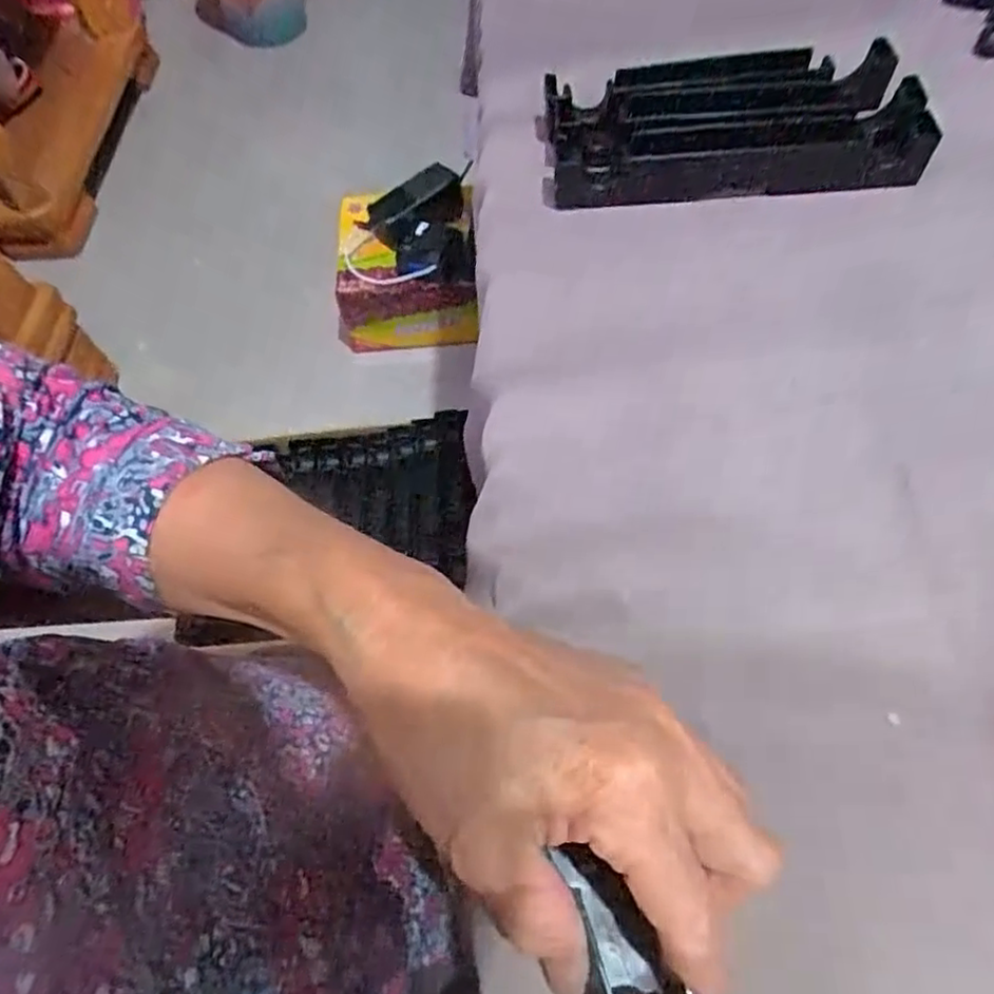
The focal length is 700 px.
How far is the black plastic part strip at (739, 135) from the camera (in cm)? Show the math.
Edges: (541, 140), (930, 109)
Real size ~ 22.5 cm
Apparent size = sqrt((930 - 541)**2 + (140 - 109)**2) = 390 px
Distance = focal length * real size / apparent size = 700 * 22.5 / 390 = 40.4 cm
